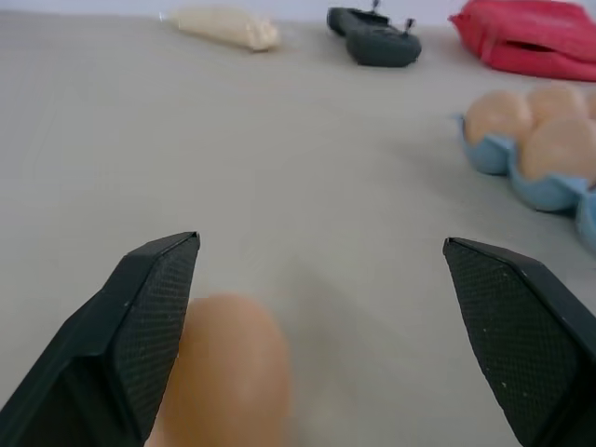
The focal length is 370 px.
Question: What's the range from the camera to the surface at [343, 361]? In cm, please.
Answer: around 11.8 centimeters

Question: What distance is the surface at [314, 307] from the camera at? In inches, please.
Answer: around 5.4 inches

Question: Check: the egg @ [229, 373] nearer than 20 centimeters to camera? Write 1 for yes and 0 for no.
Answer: 1

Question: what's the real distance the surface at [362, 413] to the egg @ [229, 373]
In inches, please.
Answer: around 1.6 inches

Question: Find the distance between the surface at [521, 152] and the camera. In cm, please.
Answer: around 21.0 centimeters

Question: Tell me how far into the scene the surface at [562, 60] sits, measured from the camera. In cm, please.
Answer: around 45.8 centimeters

